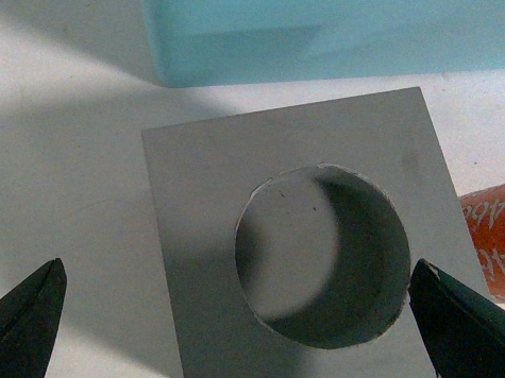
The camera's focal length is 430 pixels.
### Where along the depth axis is the orange cylinder, counting from the camera?
~146 millimeters.

### Lateral shift needed to align the end effector with the orange cylinder?
97 millimeters to the right.

